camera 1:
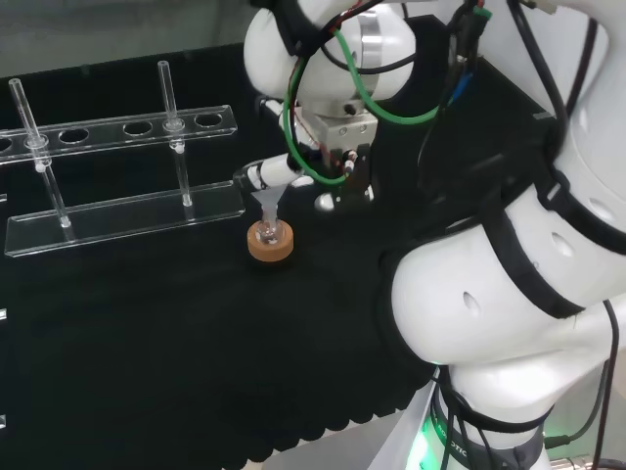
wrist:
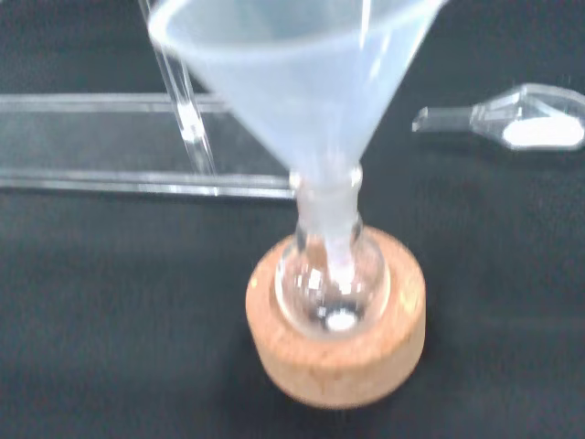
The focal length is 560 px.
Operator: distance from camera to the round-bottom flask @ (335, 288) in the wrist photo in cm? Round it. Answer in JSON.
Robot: {"value_cm": 22}
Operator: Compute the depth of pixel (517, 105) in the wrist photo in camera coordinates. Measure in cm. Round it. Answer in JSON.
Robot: {"value_cm": 34}
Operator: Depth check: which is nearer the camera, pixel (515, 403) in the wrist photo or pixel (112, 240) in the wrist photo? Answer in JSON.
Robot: {"value": "pixel (515, 403) in the wrist photo"}
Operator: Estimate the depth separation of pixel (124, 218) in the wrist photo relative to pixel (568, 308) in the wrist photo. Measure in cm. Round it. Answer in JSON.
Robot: {"value_cm": 9}
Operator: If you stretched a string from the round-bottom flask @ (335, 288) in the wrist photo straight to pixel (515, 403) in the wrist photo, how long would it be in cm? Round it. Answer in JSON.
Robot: {"value_cm": 9}
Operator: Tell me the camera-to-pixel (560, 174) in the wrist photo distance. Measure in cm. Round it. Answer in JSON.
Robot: {"value_cm": 32}
